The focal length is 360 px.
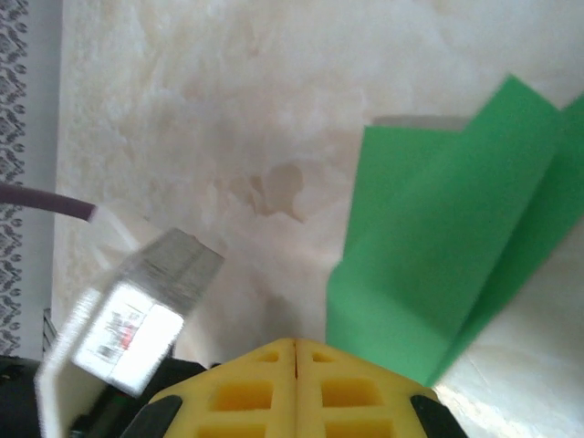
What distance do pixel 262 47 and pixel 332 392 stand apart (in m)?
0.172

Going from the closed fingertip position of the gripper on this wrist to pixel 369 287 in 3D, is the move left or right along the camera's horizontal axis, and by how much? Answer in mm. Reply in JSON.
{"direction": "right", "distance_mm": 28}

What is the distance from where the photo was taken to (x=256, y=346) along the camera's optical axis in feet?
0.626

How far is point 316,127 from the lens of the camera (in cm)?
16.0

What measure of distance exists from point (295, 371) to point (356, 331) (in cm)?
7.1

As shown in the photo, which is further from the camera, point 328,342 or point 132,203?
point 132,203

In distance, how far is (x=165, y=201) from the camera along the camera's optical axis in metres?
0.270

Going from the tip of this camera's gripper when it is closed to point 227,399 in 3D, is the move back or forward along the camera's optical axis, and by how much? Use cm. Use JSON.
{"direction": "back", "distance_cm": 2.1}

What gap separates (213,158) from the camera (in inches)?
8.69

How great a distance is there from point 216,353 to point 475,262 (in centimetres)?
16.6

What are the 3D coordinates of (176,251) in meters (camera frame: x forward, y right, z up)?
(0.119, -0.038, -0.009)

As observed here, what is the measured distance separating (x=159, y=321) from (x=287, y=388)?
0.167 ft

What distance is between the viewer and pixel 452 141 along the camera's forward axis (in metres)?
0.114

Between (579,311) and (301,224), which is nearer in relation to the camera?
(579,311)

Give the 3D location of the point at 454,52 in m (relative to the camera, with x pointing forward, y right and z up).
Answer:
(0.116, 0.053, 0.055)

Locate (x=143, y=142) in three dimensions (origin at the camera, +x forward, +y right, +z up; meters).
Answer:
(0.300, -0.125, 0.067)

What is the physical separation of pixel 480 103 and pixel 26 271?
70.6 cm

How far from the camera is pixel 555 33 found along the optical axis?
0.316 ft

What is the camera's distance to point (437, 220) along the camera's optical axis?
115 mm

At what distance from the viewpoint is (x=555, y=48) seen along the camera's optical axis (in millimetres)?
96

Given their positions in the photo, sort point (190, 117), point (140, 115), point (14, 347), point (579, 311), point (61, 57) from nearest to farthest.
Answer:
1. point (579, 311)
2. point (190, 117)
3. point (140, 115)
4. point (61, 57)
5. point (14, 347)

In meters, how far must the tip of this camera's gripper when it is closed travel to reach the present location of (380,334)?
0.048

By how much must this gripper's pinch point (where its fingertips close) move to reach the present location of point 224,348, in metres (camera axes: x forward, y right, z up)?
(0.120, -0.041, -0.039)

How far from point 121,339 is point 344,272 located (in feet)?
0.273

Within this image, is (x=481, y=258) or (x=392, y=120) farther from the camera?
(x=392, y=120)

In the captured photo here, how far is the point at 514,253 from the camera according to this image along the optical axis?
10.2 cm

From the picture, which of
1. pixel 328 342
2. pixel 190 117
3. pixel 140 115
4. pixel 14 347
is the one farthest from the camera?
pixel 14 347
